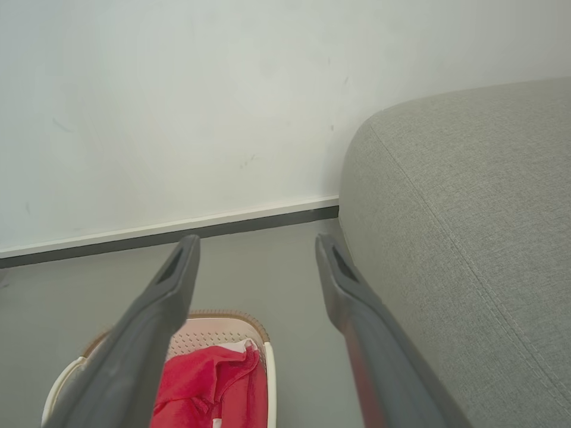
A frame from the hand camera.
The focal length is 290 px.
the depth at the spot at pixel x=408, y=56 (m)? 0.57 m
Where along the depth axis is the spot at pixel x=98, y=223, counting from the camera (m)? 0.73 m
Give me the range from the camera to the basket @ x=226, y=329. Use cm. 47 cm
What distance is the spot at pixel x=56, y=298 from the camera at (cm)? 69 cm
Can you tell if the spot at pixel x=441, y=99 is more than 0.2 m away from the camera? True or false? true
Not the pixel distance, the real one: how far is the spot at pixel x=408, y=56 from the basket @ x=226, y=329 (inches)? 23 in
